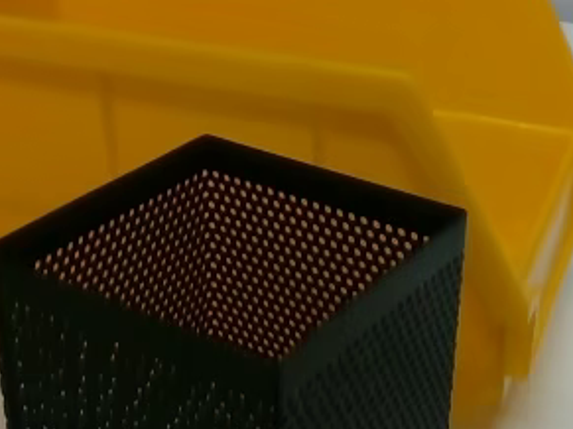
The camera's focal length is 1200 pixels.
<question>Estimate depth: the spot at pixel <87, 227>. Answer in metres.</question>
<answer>0.256m</answer>
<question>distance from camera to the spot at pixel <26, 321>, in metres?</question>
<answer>0.234m</answer>
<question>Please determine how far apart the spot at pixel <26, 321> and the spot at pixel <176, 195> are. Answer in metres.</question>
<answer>0.057m</answer>
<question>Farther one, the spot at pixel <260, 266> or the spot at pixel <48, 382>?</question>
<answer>the spot at pixel <260, 266></answer>
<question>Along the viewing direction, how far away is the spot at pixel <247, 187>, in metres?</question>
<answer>0.281m</answer>
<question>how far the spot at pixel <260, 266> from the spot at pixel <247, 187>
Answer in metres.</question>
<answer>0.020m</answer>
